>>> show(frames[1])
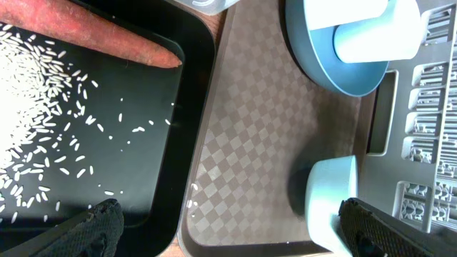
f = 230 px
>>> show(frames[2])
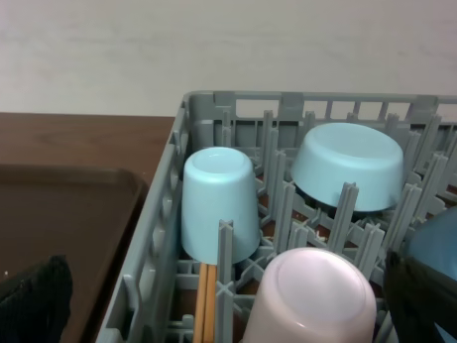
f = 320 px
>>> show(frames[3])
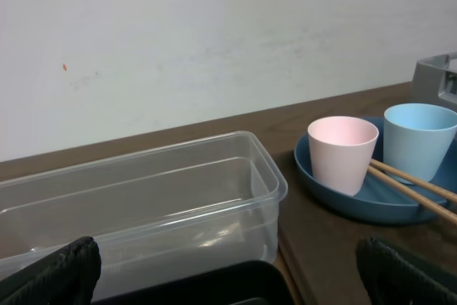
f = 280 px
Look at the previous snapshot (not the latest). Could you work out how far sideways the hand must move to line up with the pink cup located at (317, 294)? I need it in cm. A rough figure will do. right by 5
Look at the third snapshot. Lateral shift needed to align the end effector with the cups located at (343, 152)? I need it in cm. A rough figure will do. right by 13
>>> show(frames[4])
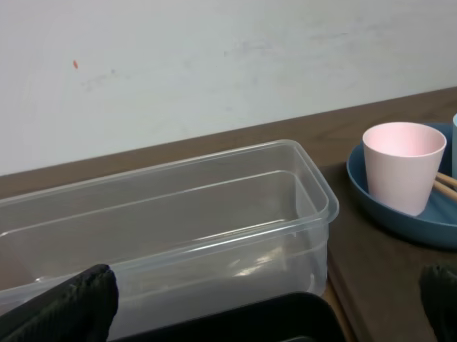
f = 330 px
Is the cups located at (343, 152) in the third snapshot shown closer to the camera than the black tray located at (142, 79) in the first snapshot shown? No.
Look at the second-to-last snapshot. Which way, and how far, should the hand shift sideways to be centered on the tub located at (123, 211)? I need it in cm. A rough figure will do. left by 13
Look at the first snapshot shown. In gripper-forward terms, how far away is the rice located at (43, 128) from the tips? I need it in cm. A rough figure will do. 7
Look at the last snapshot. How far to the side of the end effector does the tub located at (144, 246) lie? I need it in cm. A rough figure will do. left by 13
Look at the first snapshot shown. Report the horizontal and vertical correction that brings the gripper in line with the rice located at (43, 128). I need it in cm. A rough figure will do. left by 13, up by 0
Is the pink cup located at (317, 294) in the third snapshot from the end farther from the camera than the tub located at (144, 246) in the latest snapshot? No.
